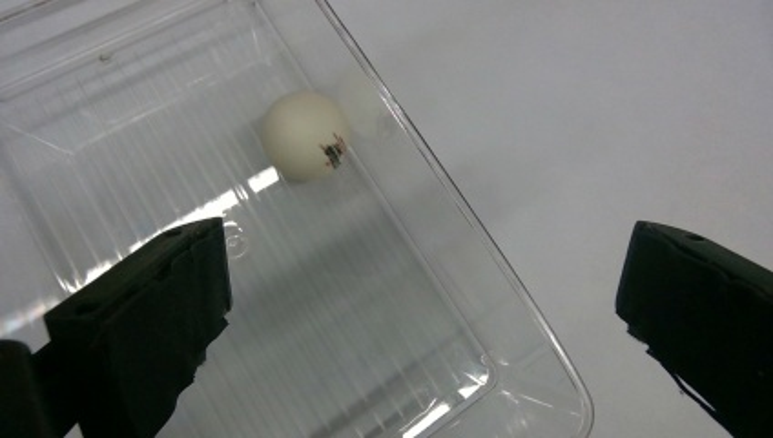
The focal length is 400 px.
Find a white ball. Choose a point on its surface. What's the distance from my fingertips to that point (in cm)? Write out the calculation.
Where the fingertips would meet: pixel (420, 245), depth: about 11.4 cm
White ball: pixel (305, 130), depth: about 19.2 cm
Ahead = object depth - fingertip depth = 19.2 - 11.4 = 7.8 cm
Right of the fingertips: about -4.9 cm
Down from the fingertips: about -5.1 cm
Distance = sqrt(ahead^2 + right^2 + down^2) = sqrt(7.8^2 + (-4.9)^2 + (-5.1)^2) = 10.5 cm
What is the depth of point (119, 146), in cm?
19.8
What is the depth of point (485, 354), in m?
0.197
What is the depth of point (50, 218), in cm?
18.8
